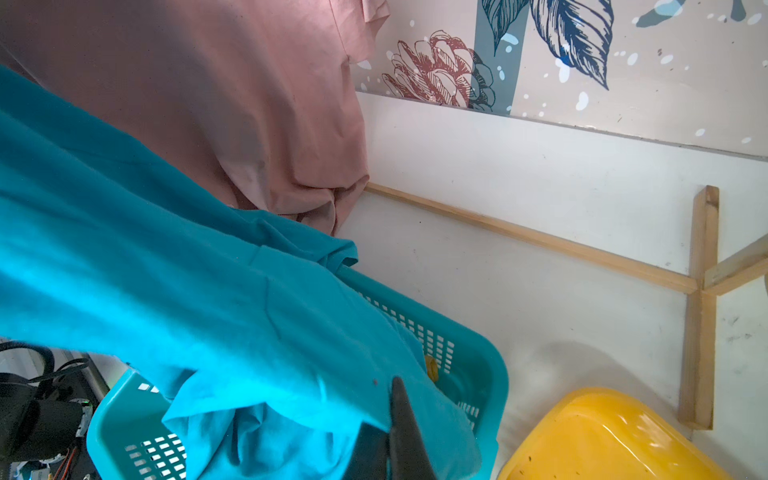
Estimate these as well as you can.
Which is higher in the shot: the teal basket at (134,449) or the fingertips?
The fingertips are higher in the shot.
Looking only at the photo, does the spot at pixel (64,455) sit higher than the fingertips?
No.
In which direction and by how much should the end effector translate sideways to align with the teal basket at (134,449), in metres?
Roughly 0.258 m left.
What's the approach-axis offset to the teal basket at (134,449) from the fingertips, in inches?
Estimated 3.6 in.
